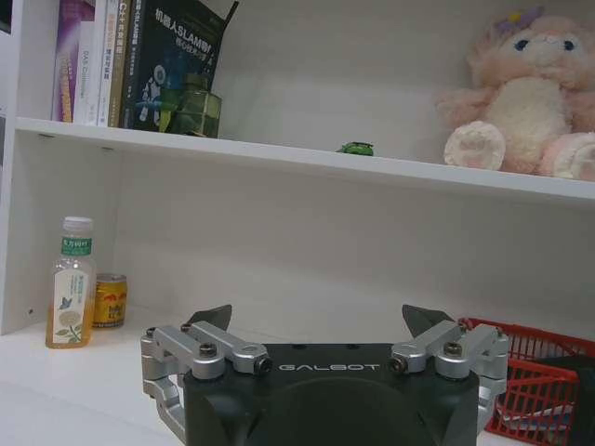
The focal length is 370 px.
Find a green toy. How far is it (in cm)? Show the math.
Position in the image: (355, 148)
Endpoints: (341, 147), (373, 149)
Span in pixels = sqrt((373 - 341)^2 + (149 - 147)^2) = 32 px
True span: about 4.3 cm
Depth = focal length * true span / span in pixels = 370 * 4.3 / 32 = 49.7 cm
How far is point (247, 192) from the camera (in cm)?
72.1
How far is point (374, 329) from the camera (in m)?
0.68
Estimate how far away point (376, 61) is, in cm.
65.6
